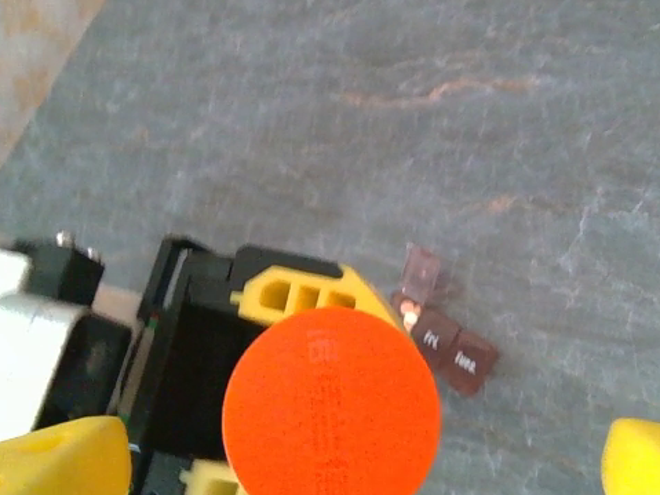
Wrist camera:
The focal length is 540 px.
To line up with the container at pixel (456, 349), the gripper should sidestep right.
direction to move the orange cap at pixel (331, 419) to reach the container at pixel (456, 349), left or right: right
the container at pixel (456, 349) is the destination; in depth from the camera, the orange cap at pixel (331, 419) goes farther
